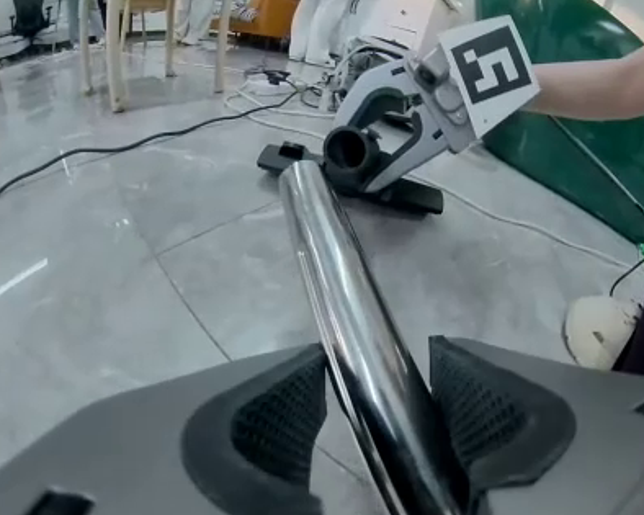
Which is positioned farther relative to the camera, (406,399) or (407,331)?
(407,331)

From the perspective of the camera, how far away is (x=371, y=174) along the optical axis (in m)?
0.240

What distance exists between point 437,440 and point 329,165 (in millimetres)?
246

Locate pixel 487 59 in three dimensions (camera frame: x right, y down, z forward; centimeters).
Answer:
(12.2, -15.3, 12.6)

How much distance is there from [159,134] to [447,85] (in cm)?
46.8

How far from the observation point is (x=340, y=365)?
0.092 meters

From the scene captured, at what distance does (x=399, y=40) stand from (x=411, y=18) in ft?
0.570

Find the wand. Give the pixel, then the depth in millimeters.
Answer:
(347,309), 99 millimeters

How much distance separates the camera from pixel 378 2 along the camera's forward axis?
1216 mm

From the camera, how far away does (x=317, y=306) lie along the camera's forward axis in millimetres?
105

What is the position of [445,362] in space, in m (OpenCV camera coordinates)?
(0.045, 0.041, 0.084)

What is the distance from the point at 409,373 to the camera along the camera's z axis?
87mm

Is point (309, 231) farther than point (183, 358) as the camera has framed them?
No

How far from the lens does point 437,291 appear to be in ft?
0.818

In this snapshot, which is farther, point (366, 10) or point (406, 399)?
point (366, 10)

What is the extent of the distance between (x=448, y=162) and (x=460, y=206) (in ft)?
0.744

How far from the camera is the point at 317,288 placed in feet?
0.350

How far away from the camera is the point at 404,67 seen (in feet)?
0.593
